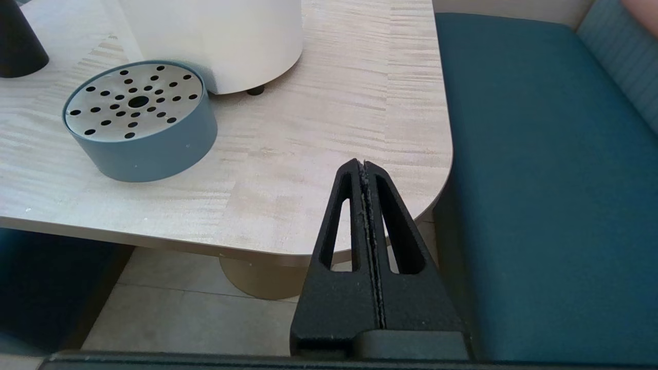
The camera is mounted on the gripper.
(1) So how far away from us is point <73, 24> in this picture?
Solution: ~49.3 cm
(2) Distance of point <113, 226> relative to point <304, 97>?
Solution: ~23.1 cm
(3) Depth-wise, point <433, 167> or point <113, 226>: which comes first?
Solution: point <113, 226>
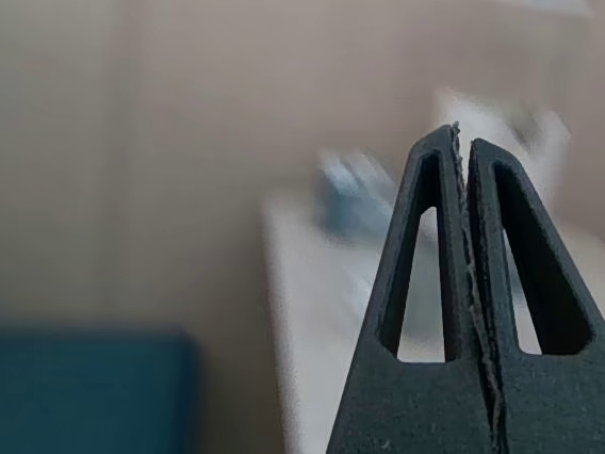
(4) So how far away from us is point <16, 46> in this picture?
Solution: ~117.4 cm
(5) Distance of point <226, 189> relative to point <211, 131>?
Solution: ~11.5 cm
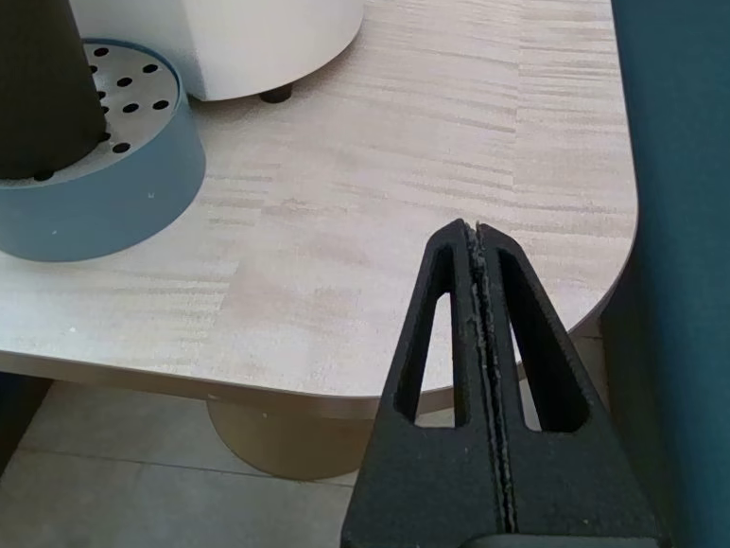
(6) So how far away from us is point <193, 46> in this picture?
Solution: ~34.3 cm
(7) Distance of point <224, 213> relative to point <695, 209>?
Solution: ~63.1 cm
